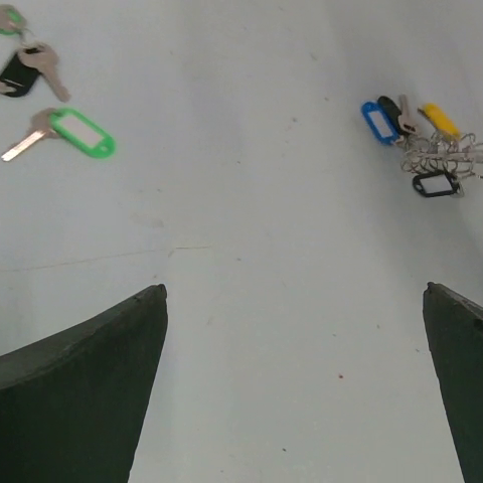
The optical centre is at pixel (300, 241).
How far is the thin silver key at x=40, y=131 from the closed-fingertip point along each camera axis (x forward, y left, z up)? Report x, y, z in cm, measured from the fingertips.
[15.1, 17.9, 9.6]

